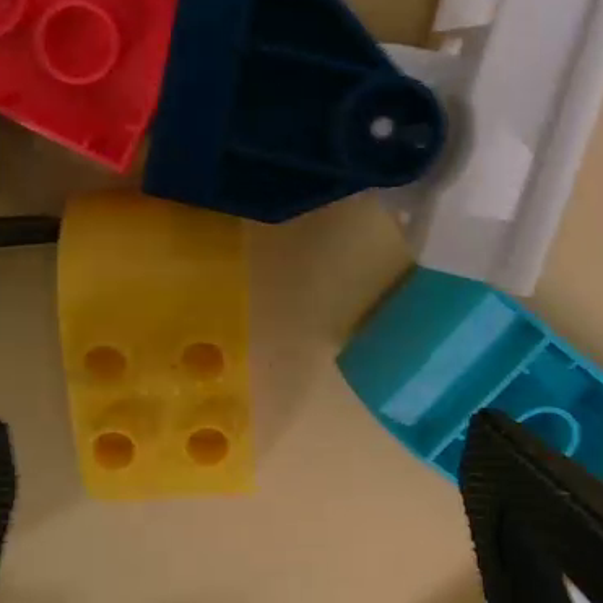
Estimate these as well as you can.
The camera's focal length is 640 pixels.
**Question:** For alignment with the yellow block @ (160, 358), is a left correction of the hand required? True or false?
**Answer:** True

